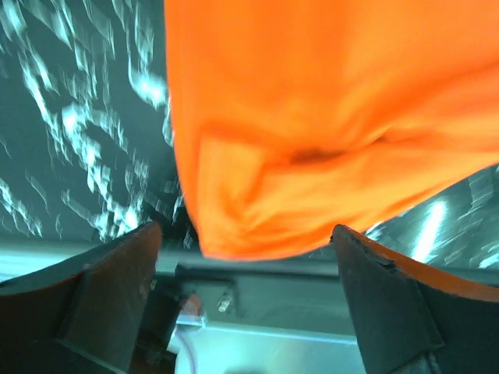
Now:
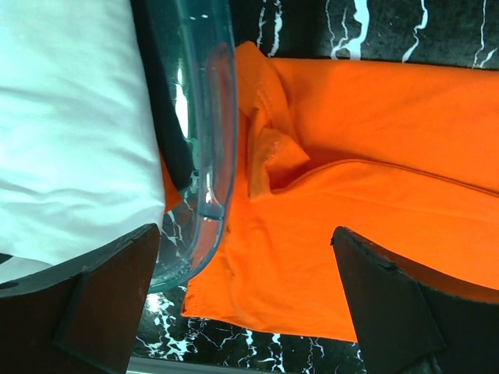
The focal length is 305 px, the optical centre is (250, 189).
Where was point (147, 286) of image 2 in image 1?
on the gripper
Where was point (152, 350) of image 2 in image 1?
[101, 230]
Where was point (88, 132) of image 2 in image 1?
out of view
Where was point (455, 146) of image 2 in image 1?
out of view
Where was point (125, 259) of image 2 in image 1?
on the gripper
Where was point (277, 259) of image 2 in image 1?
[202, 46]
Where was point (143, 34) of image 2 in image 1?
out of view
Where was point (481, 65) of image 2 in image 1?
out of view
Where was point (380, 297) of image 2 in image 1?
on the gripper
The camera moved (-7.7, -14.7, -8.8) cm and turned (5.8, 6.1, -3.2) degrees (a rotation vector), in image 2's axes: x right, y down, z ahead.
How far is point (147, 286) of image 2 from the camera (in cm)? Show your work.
In image 1: it moves with the camera, so can't triangulate
Depth by eye ≈ 13.3 cm
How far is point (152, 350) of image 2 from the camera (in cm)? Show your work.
In image 1: (101, 230)
Lens distortion: small
Corrected for the turn = (101, 230) rotated by (-5.8, -6.1, 3.2) degrees = (52, 255)
Disparity in x = 52 − 152 = -100 px
Pixels from centre = 52 − 250 = -198 px
Depth = (focal length × move right − pixels from centre × move ahead) ÷ disparity = (305 × (-7.7) − (-198) × (-8.8)) ÷ (-100) = (-2348.5 − 1742.4) ÷ (-100) = -4090.9 ÷ (-100) = 40.9 cm
